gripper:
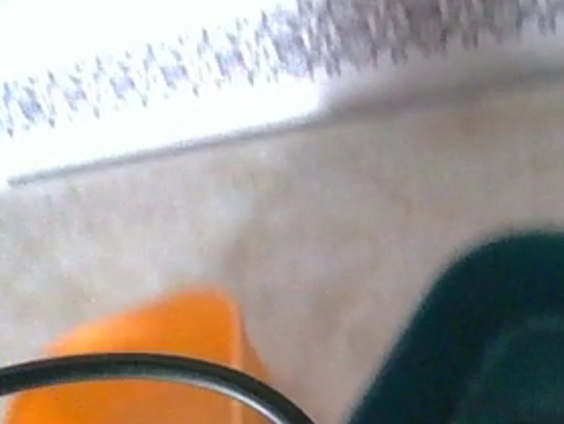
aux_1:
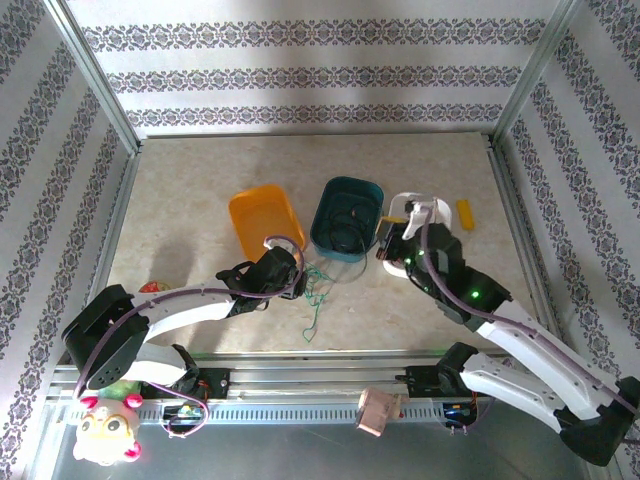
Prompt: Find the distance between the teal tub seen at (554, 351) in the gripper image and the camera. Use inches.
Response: That's 16.5 inches.

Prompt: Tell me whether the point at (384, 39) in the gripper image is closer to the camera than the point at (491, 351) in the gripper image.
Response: No

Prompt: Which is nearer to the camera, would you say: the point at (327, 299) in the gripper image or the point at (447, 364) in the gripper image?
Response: the point at (447, 364) in the gripper image

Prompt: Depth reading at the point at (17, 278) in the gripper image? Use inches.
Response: The depth is 29.5 inches.

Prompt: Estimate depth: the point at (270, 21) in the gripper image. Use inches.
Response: The camera is 26.7 inches from the point at (270, 21) in the gripper image.

